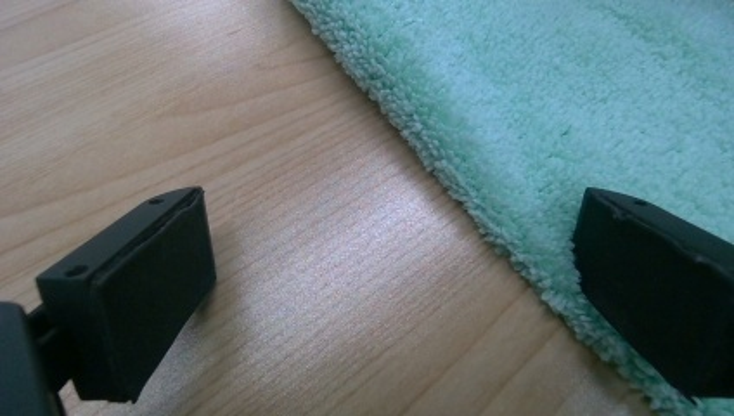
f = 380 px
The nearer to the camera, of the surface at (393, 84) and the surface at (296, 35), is the surface at (393, 84).
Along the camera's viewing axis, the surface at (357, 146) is 11.2cm out.
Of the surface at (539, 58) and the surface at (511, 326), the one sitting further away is the surface at (539, 58).
